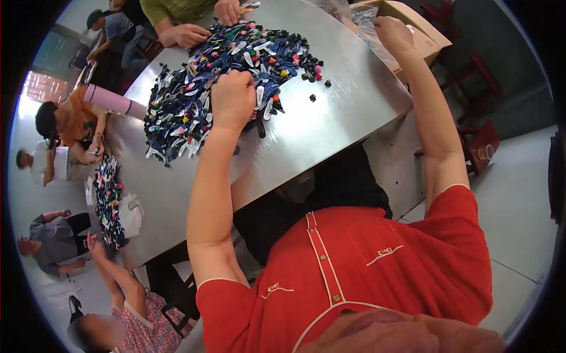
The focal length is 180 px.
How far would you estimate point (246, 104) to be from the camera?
0.924ft

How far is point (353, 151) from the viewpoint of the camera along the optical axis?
475mm

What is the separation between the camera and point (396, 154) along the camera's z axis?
3.282ft

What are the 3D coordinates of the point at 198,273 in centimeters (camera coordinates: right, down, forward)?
(-14.5, 15.5, 24.1)

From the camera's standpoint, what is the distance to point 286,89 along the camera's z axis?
1050 millimetres

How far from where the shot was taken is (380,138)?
100.9 centimetres

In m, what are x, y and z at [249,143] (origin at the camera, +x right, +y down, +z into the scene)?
(-0.076, -0.071, 0.355)

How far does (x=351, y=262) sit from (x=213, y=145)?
27.8cm

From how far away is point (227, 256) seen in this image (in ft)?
0.947

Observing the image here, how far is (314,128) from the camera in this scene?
105.9 cm

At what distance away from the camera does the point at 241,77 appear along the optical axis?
28.2 centimetres

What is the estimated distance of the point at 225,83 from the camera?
10.57 inches

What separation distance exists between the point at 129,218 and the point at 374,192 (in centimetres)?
76.9

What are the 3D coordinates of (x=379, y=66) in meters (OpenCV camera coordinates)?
(0.211, -0.259, 0.320)
